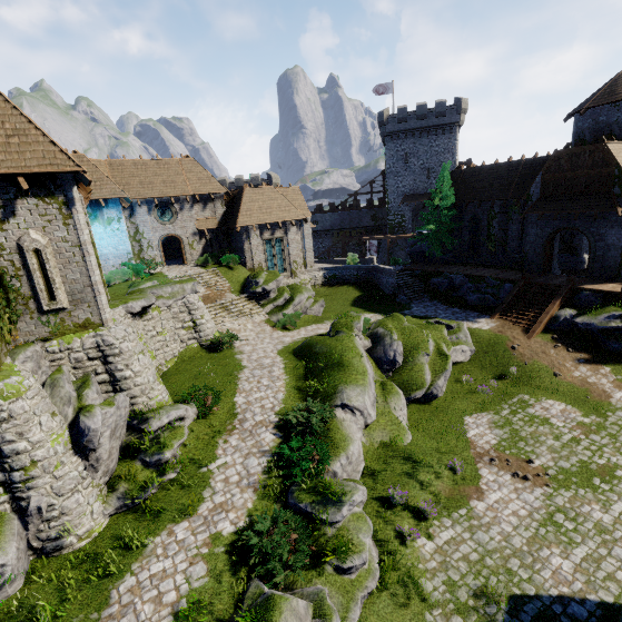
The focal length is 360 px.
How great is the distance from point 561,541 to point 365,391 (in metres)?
8.08

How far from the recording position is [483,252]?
3538 cm

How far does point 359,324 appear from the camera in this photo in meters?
22.3

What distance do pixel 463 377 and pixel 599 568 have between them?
458 inches

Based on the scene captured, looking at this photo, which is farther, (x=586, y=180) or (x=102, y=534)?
(x=586, y=180)

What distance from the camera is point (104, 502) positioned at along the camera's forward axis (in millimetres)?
11113

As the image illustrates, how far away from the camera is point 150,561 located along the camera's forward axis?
9657 mm

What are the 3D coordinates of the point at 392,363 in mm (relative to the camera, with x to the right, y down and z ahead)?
(4647, 3000, 20371)

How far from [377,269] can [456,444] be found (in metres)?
22.1

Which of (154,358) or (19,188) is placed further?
(154,358)

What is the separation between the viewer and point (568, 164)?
25.4m

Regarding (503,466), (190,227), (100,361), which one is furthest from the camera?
(190,227)

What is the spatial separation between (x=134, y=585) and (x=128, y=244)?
2356 centimetres

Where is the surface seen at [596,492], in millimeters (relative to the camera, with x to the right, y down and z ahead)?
(10522, 6678, 13090)

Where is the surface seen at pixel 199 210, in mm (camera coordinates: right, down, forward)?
(-10041, -9023, 32181)

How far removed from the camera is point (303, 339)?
23.4 meters

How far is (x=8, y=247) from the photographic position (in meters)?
11.9

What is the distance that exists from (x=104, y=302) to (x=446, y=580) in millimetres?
14976

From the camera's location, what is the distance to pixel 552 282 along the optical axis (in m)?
26.0

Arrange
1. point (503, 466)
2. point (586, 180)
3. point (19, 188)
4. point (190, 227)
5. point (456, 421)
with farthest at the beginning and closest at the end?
point (190, 227) > point (586, 180) > point (456, 421) > point (503, 466) > point (19, 188)

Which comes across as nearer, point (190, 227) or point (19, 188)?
point (19, 188)

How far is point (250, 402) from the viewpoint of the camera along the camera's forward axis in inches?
636

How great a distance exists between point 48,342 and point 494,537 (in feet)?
55.5
